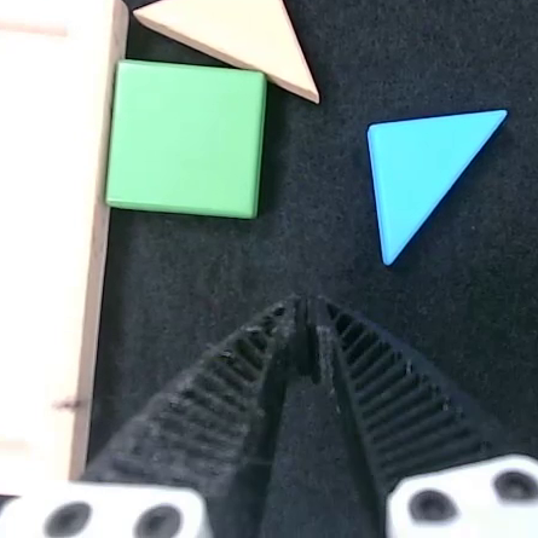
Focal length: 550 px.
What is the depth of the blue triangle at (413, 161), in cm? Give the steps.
Real span ≈ 2.5 cm
Edge pixels: (368, 127), (448, 189)
Span in the image = sqrt((448 - 368)^2 + (189 - 127)^2) = 101 px
Distance from the camera = focal length * real span / span in the image = 550 * 2.5 / 101 = 13.6 cm
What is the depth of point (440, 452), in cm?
8.5
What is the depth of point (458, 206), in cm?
14.2
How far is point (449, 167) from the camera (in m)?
0.135
